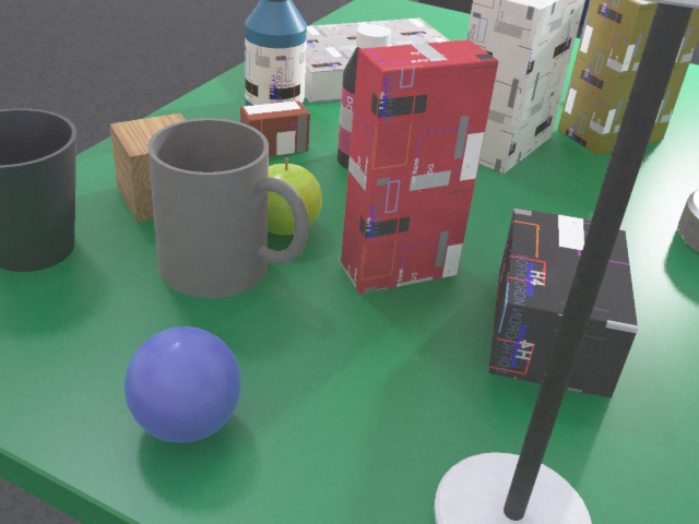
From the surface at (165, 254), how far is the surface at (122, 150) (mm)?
Approximately 117mm

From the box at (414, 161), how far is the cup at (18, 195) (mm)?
Approximately 272mm

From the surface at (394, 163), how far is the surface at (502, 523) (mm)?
Approximately 239mm

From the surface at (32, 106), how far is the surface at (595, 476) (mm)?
Approximately 2559mm

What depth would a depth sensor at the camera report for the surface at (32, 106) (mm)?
Approximately 2617mm

